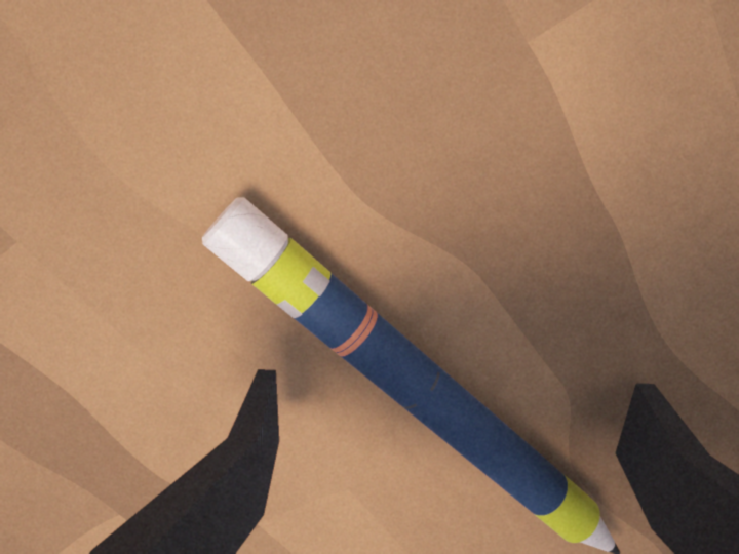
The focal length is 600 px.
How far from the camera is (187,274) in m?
0.142

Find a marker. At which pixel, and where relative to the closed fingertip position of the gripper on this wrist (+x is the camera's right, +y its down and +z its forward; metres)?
(401, 370), offset (-0.012, -0.012, -0.010)

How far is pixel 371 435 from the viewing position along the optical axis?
0.164 meters

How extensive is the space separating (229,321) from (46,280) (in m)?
0.046

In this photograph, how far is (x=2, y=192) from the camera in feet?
0.447

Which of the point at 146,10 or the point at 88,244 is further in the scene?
the point at 88,244

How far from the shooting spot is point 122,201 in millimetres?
134

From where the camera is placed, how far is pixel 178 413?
168mm

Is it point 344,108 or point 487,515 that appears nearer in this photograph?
point 344,108

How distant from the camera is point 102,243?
0.461ft

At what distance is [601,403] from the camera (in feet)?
0.489

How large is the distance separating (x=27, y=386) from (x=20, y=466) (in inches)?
1.45

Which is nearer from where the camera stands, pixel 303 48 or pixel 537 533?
pixel 303 48

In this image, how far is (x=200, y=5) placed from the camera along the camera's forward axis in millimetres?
111

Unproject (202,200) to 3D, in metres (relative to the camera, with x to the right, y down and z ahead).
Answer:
(-0.037, -0.017, 0.132)

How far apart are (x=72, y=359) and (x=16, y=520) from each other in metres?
0.083

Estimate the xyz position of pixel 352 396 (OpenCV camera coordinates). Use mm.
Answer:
(-4, 31, 157)

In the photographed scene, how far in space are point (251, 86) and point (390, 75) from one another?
1.07 inches
